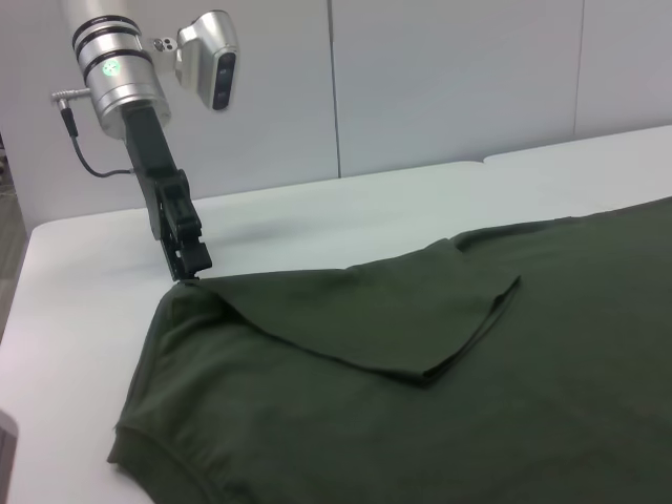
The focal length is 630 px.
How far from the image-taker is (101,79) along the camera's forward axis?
56.2 centimetres

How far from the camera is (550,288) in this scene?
1.686 feet

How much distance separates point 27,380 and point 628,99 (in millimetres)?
960

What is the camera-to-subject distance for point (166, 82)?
0.787 m

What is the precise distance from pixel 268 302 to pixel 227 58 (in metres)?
0.248

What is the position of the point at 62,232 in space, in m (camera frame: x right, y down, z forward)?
(-0.325, -0.025, 0.746)

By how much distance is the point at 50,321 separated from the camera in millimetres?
534

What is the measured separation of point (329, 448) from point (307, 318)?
0.155 metres

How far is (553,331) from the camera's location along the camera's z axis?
44.7 cm

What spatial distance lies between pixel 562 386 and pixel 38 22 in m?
0.665

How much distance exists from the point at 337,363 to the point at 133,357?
0.156 meters

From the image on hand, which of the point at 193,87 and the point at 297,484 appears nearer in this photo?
the point at 297,484

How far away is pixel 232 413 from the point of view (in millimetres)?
378

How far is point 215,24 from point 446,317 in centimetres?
35.2

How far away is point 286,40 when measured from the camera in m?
0.824

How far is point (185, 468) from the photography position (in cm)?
33.8

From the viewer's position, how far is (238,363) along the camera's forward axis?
43.2 cm

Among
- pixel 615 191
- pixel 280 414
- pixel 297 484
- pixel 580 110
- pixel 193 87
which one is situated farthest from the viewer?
pixel 580 110

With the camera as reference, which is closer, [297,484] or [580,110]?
[297,484]

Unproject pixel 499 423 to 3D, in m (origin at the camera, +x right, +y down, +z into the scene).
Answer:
(0.087, 0.094, 0.353)

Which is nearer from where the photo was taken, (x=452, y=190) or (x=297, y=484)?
(x=297, y=484)

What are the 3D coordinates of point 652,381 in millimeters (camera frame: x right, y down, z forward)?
(184, 76, 382)

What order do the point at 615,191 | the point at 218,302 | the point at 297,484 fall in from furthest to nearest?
the point at 615,191 → the point at 218,302 → the point at 297,484
